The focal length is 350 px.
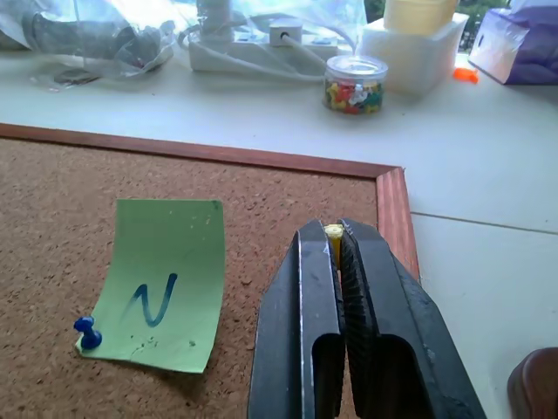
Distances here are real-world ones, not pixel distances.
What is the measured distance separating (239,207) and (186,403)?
10.8 cm

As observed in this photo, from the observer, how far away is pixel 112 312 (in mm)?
141

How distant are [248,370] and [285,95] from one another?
0.31 m

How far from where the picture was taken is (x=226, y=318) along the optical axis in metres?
0.14

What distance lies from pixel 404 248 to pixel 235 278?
8.4 cm

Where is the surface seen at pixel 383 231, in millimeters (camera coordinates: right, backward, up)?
(57, -180, -12)

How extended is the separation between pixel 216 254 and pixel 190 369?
46 millimetres

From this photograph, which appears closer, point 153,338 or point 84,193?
point 153,338

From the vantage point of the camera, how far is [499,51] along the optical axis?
0.42 m

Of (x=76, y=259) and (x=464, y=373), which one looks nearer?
(x=464, y=373)

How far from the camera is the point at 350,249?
0.08 meters

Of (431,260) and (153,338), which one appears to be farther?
(431,260)

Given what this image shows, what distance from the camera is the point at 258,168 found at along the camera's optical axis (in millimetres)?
232

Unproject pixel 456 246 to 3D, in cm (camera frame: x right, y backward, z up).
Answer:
(10.2, -19.0, -2.1)

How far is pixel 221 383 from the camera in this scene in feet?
0.40

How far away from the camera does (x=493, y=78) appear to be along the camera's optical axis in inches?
17.17

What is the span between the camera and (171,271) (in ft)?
0.48
